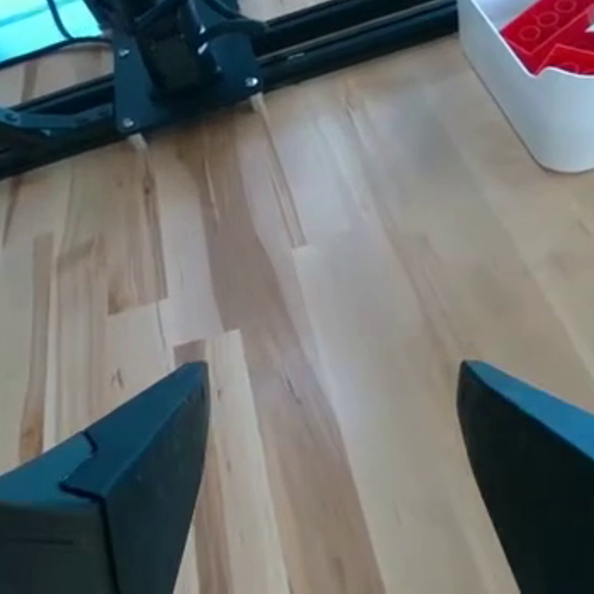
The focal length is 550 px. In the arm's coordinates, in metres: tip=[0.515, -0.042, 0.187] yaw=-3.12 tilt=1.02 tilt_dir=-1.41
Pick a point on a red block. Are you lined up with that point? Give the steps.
Red block: at (560, 14)
Going straight down, the gripper lands at: (399, 566)
Gap right in the picture ≈ 0.163 m
Gap up in the picture ≈ 0.353 m
Picture right, in the arm's axes = (cos(yaw), sin(yaw)) = (cos(-3.12), sin(-3.12)) = (-1.000, -0.022)
Picture up, in the arm's axes = (-sin(yaw), cos(yaw)) = (0.022, -1.000)
Move = gap right · picture right + gap up · picture up = 0.163 · (-1.000, -0.022) + 0.353 · (0.022, -1.000) = (-0.155, -0.357) m
Goal = tip + move = (0.515, -0.042) + (-0.155, -0.357) = (0.360, -0.399) m
Distance to move = √((-0.155)² + (-0.357)²) = 0.389 m
Lined up (within 0.02 m)? 0.389 ≥ 0.02, so no
